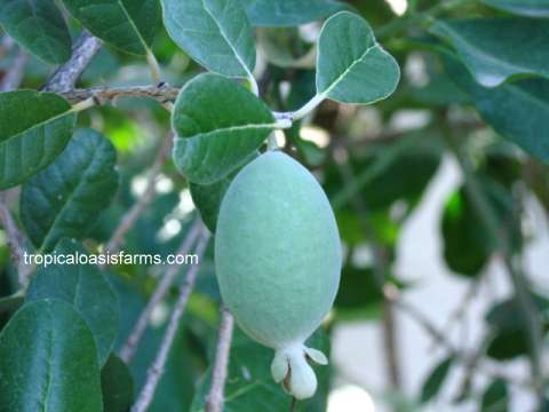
camera-to-green leaf located at <80, 294> distance (centimeters) = 45.8
camera-to-green oval fruit distance (centimeters) = 37.8
the green oval fruit real-world length (centimeters) = 6.2
grip width for the green leaf located at <80, 294> (centimeters) = 3.3
